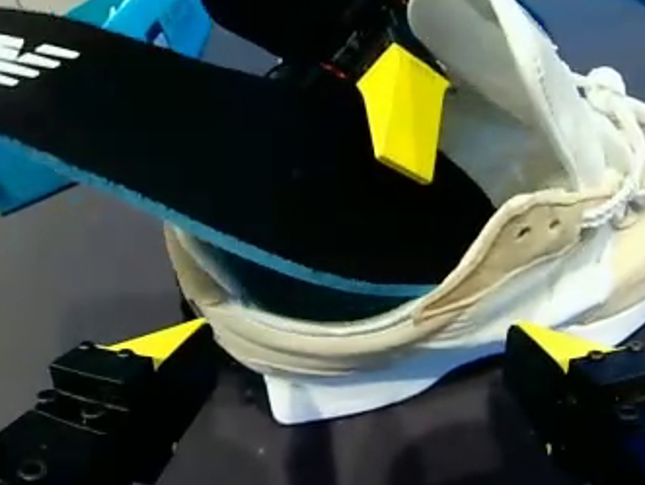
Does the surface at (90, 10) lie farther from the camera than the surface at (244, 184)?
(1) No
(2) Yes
2
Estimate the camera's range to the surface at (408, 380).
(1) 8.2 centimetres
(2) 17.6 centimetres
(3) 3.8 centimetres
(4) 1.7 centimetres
2
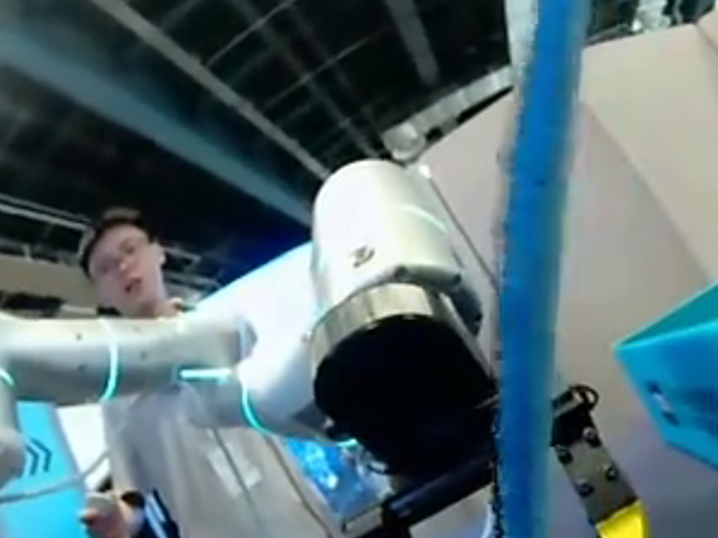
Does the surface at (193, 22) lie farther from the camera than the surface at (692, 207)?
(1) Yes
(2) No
1
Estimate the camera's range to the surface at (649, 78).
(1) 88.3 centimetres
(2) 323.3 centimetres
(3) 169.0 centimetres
3
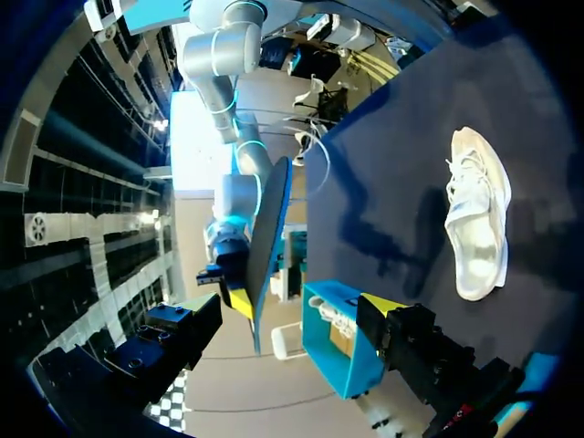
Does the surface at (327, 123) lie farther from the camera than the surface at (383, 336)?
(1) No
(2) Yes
2
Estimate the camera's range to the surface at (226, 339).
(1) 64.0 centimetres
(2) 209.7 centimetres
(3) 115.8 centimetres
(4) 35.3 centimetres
2
